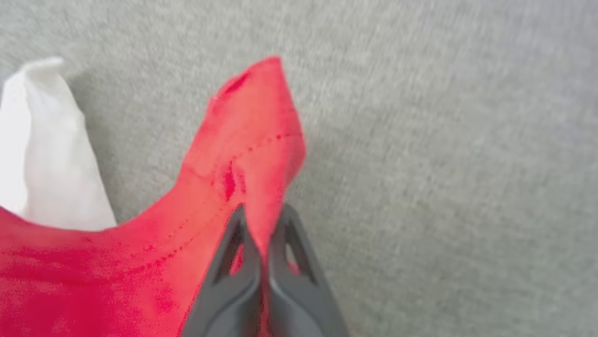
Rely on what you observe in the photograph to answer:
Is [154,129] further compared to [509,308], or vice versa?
[154,129]

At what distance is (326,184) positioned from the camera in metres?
0.154

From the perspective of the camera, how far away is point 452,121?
0.157 meters

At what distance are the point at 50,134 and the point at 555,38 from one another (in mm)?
180

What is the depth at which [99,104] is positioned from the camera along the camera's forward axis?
0.563 ft

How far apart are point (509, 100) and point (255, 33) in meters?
0.095

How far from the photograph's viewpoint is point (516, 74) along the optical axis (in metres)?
0.161

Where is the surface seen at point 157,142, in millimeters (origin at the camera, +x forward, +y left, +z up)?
(164, 53, 10)

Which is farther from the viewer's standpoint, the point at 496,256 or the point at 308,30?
the point at 308,30

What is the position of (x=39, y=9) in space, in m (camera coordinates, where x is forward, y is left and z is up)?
(0.189, 0.115, 0.071)

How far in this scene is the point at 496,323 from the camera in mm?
137

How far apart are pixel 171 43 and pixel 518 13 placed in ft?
0.427

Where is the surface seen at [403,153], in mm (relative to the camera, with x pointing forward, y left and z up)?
(155, -35, 5)

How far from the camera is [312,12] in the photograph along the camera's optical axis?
0.575 feet

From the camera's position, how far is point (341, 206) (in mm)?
151

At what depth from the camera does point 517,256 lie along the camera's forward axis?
0.142m

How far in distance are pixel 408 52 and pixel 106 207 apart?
0.123m

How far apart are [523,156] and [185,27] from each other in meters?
0.133

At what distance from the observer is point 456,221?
147 mm

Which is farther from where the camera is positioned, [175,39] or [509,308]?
[175,39]
